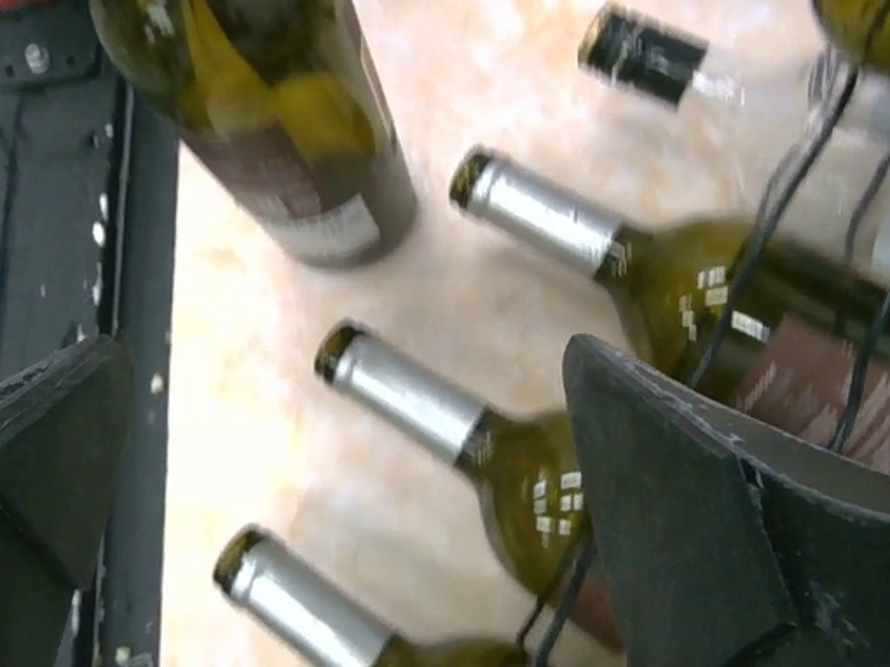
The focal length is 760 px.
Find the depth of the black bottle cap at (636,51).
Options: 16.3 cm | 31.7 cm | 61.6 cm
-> 31.7 cm
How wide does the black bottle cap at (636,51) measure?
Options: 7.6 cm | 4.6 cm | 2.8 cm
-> 2.8 cm
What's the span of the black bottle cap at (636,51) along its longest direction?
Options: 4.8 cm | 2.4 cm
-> 4.8 cm
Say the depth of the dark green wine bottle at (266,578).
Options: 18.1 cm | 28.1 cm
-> 28.1 cm
